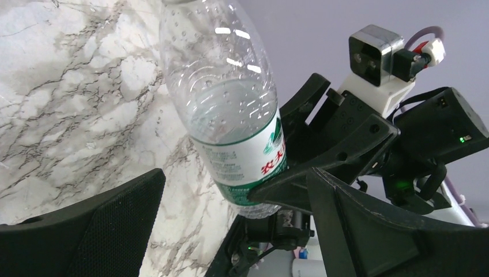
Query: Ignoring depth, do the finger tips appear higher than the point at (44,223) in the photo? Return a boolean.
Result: True
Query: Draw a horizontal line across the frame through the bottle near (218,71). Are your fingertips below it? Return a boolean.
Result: True
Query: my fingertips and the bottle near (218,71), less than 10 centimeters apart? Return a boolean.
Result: True
